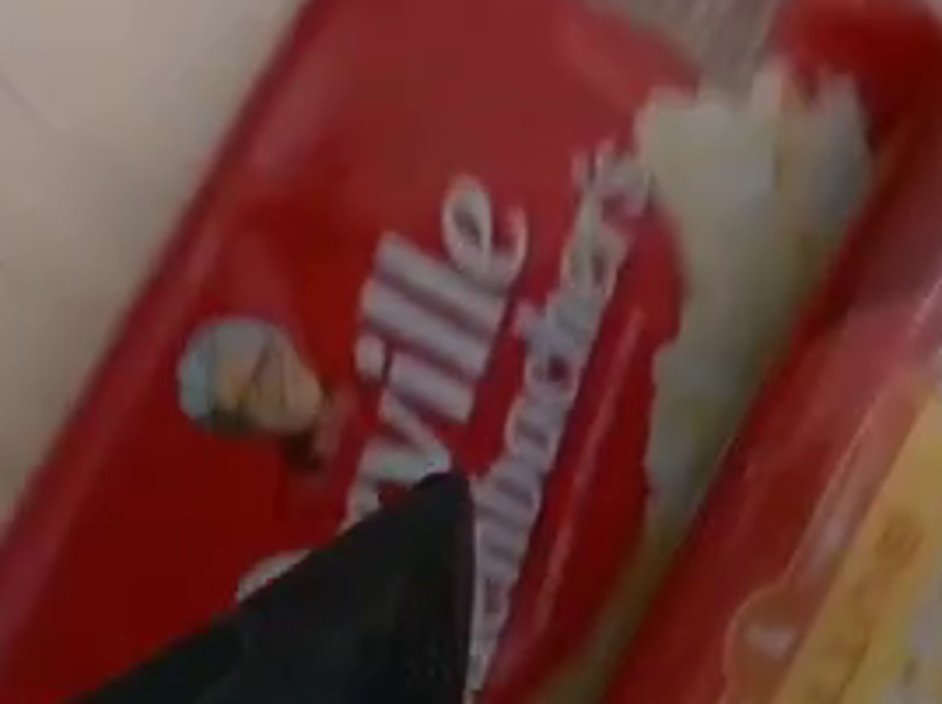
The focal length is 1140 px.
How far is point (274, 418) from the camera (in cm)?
11.0
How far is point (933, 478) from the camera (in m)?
0.126
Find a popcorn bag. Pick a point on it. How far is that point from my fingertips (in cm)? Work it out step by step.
Where the fingertips would meet: at (730, 510), depth ≈ 10.9 cm
Popcorn bag: at (502, 253), depth ≈ 11.7 cm
Ahead = object depth - fingertip depth = 11.7 - 10.9 = 0.8 cm
Right of the fingertips ≈ -2.3 cm
Down from the fingertips ≈ -2.5 cm
Total distance = √(ahead² + right² + down²) = √(0.8² + (-2.3)² + (-2.5)²) = 3.5 cm
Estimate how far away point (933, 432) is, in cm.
12.5
